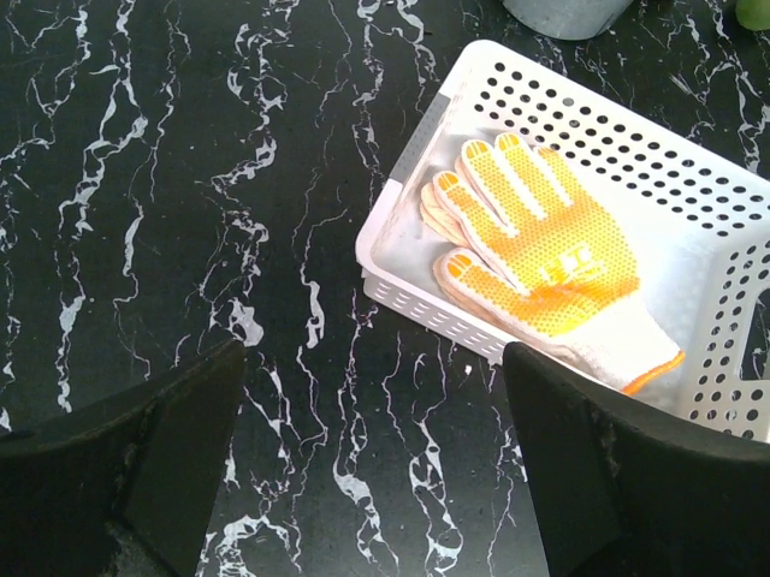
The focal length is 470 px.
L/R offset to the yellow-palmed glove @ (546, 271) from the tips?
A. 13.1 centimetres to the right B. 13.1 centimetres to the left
A.
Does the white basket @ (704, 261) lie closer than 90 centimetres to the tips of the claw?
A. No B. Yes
B.
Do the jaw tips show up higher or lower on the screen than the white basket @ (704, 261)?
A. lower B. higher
A.
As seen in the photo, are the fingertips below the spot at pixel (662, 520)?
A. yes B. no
B.
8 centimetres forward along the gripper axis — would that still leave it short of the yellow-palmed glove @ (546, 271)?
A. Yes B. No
A.
